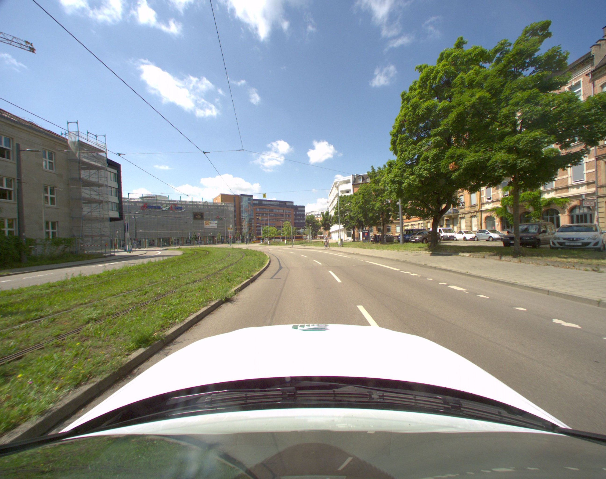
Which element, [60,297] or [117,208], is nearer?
[60,297]

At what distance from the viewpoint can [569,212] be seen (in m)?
22.5

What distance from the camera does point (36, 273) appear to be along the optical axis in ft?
46.8

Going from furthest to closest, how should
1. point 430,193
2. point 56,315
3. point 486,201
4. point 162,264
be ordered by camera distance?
point 486,201 > point 430,193 > point 162,264 > point 56,315

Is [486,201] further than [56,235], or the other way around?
[486,201]

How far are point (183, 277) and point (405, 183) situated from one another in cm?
1249

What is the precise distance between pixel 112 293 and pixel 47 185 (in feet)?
87.6

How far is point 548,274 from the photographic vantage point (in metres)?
7.45

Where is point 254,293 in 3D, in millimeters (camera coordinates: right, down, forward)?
(-1514, 1584, 6552)

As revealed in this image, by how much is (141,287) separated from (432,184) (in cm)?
1529

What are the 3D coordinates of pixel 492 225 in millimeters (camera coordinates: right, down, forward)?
(26142, -1783, 32066)

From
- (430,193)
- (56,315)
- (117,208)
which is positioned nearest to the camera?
(56,315)

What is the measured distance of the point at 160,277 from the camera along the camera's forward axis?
362 inches

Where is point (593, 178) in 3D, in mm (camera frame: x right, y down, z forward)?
(25811, -5268, 20431)

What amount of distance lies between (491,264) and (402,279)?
4952 millimetres

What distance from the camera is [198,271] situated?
36.7 feet

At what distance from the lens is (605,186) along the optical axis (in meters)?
19.6

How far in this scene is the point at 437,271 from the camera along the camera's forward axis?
1025 cm

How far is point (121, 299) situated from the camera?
5695 millimetres

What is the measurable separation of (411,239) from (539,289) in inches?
879

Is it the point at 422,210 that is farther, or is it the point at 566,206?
the point at 566,206

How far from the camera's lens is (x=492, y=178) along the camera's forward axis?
11.7 meters

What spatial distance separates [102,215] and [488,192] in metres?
50.1
